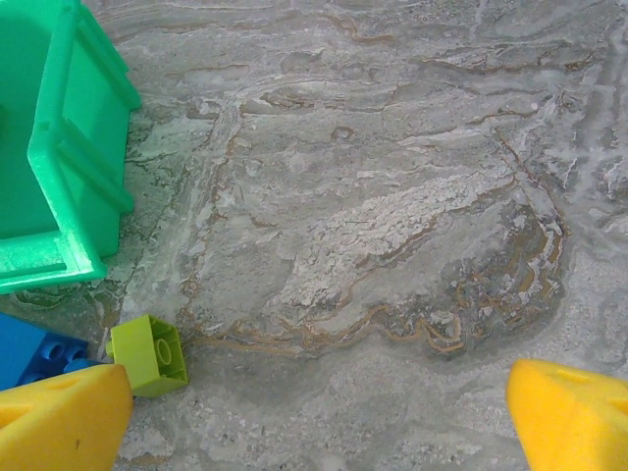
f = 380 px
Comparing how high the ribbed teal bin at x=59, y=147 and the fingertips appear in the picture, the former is higher.
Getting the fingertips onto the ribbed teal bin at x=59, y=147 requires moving 12.0 cm left, 3.4 cm up and 10.9 cm forward.
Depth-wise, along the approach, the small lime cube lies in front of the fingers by 6.5 cm.
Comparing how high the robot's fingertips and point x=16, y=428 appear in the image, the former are higher.
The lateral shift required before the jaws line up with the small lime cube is 7.6 cm left.
